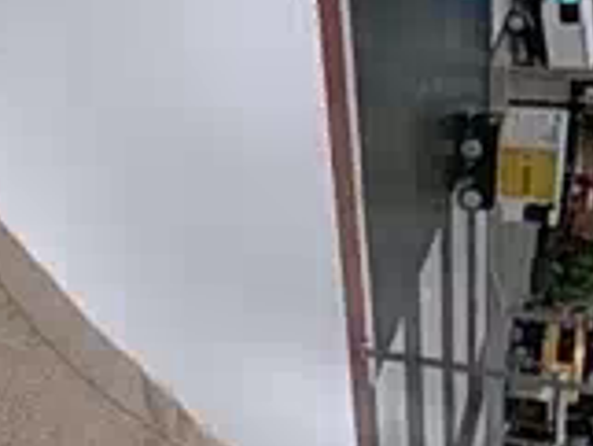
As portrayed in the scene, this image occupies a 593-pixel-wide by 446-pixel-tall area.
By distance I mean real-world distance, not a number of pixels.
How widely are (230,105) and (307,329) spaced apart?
0.166 meters

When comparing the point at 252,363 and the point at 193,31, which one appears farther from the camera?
the point at 252,363

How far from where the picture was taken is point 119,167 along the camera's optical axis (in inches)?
10.95

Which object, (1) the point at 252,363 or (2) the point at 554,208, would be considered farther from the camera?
(2) the point at 554,208

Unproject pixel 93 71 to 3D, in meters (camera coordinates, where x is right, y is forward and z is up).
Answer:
(-0.067, 0.259, 0.050)

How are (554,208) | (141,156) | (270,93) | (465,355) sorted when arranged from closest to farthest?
(141,156), (270,93), (554,208), (465,355)

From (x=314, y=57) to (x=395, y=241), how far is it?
371.6cm

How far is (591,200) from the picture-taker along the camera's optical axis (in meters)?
11.508

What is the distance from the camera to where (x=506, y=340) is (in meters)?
8.615

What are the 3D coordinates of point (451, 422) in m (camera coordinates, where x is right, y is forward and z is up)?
(1.113, 5.911, -1.441)

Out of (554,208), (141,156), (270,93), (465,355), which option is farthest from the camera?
(465,355)

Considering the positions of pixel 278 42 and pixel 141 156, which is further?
pixel 278 42

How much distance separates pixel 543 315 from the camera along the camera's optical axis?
862.4 centimetres

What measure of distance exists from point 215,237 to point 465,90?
542.5 cm

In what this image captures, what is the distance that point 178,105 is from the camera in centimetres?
31.0

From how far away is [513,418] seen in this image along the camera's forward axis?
29.366ft

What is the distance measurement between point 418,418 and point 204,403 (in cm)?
464.9

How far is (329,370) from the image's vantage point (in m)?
0.513

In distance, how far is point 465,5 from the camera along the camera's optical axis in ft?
17.670

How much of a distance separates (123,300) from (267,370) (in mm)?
141

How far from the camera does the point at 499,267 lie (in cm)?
751.9

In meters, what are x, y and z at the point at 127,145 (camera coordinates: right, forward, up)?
(-0.061, 0.281, 0.028)

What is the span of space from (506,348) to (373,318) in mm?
5156
